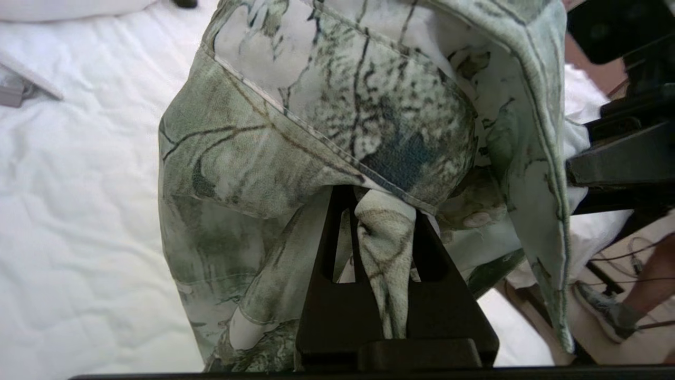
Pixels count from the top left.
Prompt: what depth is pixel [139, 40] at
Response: 68.6 cm.

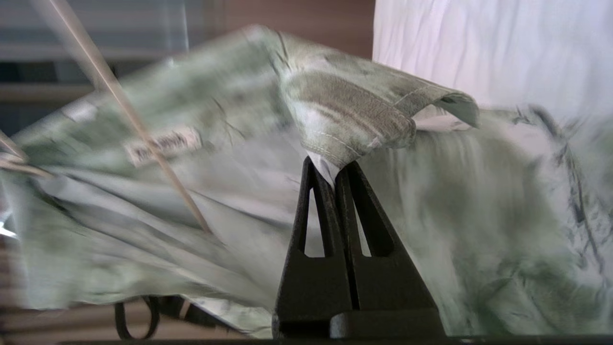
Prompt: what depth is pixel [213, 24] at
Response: 138.7 cm.

